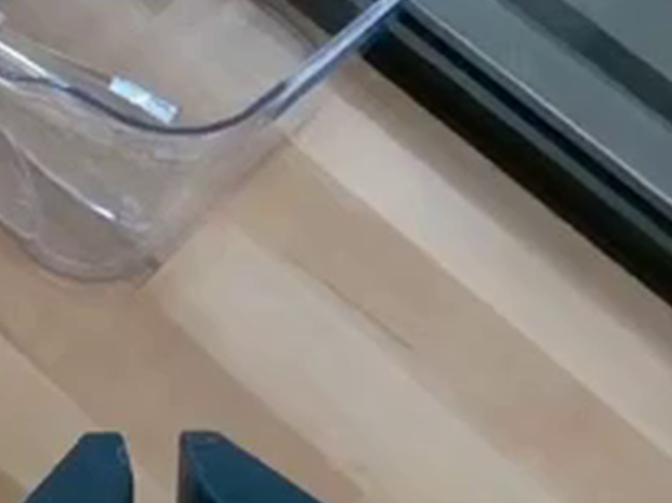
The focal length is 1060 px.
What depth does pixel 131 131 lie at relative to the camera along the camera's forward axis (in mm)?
371

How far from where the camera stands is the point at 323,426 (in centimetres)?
34.7

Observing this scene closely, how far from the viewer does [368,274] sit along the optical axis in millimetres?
380

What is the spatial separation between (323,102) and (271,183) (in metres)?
0.04

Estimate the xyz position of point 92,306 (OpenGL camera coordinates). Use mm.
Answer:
(-79, -18, -335)

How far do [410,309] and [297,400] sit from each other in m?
0.06

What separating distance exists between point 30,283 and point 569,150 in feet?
0.67

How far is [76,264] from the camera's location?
33.9 cm

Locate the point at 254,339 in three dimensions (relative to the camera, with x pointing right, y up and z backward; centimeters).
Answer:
(-2.8, -2.9, -35.2)

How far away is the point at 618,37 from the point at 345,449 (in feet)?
5.19

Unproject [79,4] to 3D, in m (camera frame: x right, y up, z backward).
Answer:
(-0.095, 0.092, -0.389)

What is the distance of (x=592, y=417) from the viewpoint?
387 millimetres

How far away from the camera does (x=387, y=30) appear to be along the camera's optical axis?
0.42 meters

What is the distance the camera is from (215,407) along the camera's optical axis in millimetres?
335

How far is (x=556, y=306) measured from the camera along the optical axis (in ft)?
1.33

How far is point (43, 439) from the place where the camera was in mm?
308

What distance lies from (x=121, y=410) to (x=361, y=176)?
0.13m
